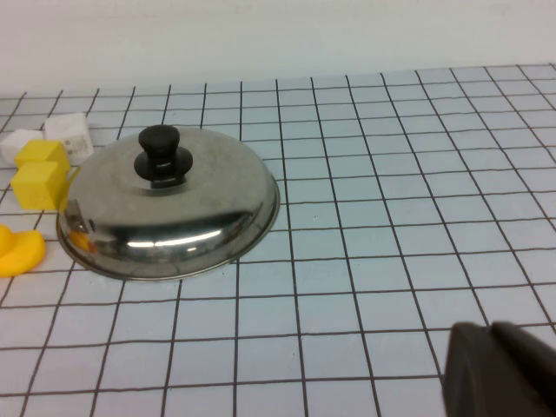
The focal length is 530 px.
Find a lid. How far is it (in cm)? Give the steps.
Pixel: (168, 204)
Edge pixels: (59, 238), (266, 169)
Span in pixels = √((266 − 59)² + (238 − 169)²) = 218 px
Actual span ≈ 20.2 cm
Depth = focal length × actual span ÷ span in pixels = 530 × 20.2 ÷ 218 = 49.1 cm
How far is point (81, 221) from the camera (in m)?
0.452
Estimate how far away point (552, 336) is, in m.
0.406
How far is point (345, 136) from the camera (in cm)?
61.6
